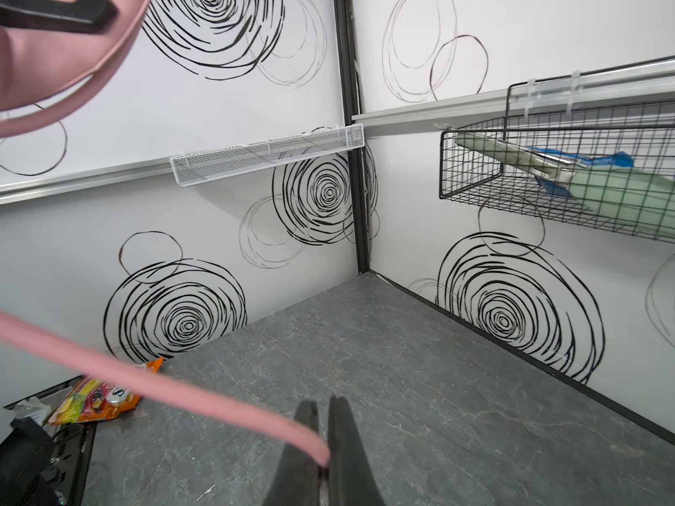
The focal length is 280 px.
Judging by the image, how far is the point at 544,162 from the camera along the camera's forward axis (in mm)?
304

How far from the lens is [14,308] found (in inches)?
20.08

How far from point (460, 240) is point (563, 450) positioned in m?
0.38

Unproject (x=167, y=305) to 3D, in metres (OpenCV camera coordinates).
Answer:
(-0.413, 0.119, 0.661)

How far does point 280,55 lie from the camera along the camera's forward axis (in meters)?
0.66

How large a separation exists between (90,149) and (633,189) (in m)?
0.78

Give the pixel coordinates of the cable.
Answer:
[144, 377]

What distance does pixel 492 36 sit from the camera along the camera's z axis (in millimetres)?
475

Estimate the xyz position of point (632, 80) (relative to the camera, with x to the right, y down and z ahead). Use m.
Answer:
(0.336, -0.185, 0.345)

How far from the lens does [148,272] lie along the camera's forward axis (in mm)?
622

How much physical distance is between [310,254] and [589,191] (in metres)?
0.65

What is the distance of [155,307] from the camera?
2.124 feet

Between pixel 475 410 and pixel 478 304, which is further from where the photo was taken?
pixel 478 304

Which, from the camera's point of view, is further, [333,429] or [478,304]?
[478,304]

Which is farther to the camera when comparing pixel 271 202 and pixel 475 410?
pixel 271 202

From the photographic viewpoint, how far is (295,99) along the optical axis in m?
0.70

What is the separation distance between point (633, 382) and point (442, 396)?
275mm

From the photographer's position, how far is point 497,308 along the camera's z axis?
2.018ft
